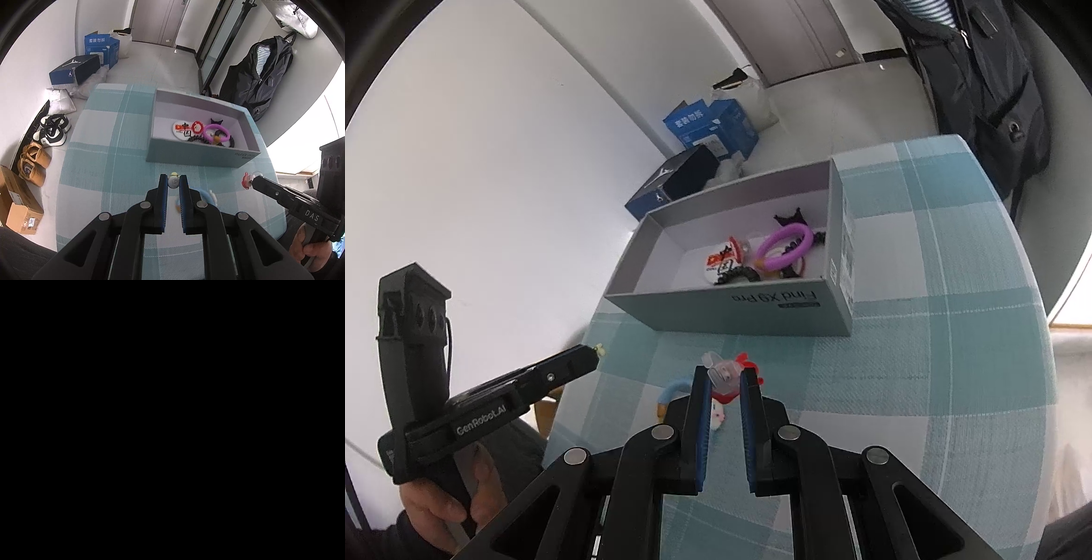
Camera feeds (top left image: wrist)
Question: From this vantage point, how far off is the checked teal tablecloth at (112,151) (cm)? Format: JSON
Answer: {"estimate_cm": 19.0}

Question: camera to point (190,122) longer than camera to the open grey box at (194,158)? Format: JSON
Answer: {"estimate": true}

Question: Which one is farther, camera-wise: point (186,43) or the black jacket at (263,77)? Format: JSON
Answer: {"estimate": "point (186,43)"}

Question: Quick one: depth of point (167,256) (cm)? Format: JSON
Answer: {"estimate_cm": 13.2}

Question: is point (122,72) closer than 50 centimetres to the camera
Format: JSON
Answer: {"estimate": false}

